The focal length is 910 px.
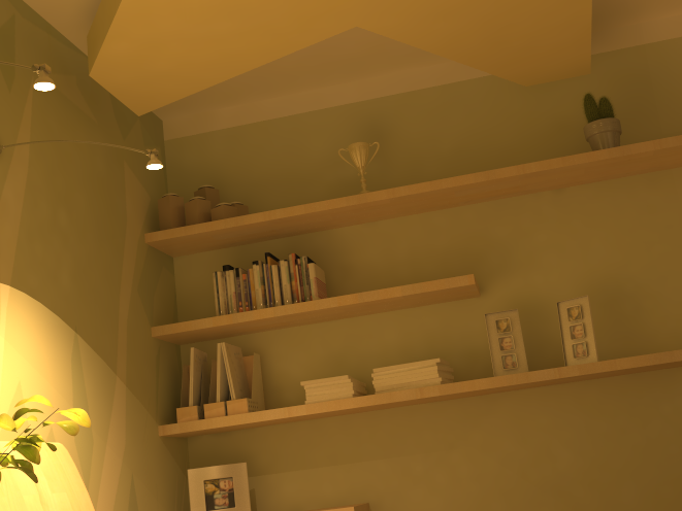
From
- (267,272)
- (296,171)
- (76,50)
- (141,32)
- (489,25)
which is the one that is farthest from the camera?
(296,171)

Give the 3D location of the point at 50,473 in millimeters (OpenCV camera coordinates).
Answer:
(-826, 620, 2626)

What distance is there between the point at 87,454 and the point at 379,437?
122cm

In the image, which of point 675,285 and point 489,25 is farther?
point 675,285

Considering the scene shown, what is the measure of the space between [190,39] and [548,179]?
153 centimetres

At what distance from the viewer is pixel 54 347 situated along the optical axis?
297 cm

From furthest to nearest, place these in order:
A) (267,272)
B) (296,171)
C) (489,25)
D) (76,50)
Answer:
(296,171) > (267,272) > (76,50) > (489,25)

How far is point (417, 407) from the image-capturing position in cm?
376

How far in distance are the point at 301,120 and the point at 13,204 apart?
159 centimetres

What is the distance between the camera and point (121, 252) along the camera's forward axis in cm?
360

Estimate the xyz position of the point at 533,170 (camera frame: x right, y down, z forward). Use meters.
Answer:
(0.75, -0.33, 3.55)

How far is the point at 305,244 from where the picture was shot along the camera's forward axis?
4.01 meters

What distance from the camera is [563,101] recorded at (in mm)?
3890

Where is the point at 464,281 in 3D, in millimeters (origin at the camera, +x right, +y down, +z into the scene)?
(477, 101, 3517)

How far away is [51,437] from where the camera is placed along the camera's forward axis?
2.87m

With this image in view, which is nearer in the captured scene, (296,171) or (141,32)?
(141,32)

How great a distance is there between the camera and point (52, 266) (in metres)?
3.05

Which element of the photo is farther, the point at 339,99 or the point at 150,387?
the point at 339,99

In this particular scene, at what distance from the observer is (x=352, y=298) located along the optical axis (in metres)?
3.60

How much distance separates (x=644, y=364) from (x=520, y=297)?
0.62 m

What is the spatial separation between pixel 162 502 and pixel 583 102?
7.57 ft

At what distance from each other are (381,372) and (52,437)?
129 cm

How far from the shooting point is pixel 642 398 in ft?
11.7
